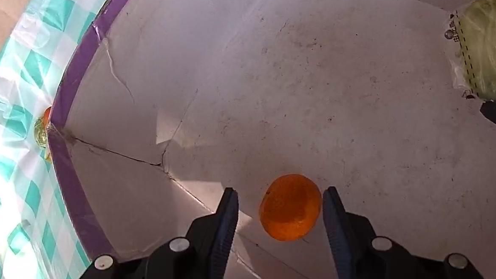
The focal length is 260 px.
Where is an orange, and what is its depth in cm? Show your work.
Location: (292, 203)
Opposite edges: (264, 195), (315, 220)
Apparent size = √((315 - 264)² + (220 - 195)²) = 57 px
Physical size ≈ 3.2 cm
Distance = focal length · physical size / apparent size = 260 · 3.2 / 57 = 14.6 cm
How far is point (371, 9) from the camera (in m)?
0.20
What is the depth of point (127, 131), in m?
0.18
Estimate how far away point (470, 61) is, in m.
0.10
